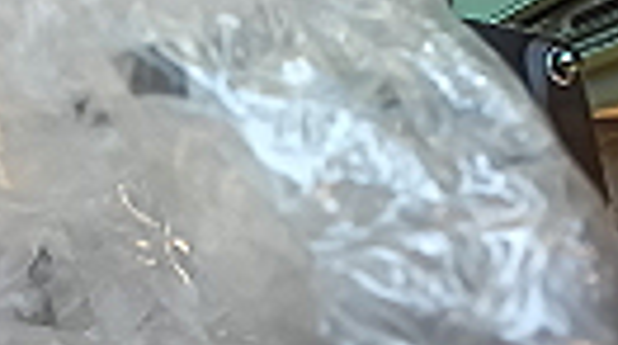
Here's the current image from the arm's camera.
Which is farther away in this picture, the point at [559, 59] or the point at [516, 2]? the point at [516, 2]
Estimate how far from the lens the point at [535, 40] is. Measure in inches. roughly 25.2 in
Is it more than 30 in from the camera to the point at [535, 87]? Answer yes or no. no
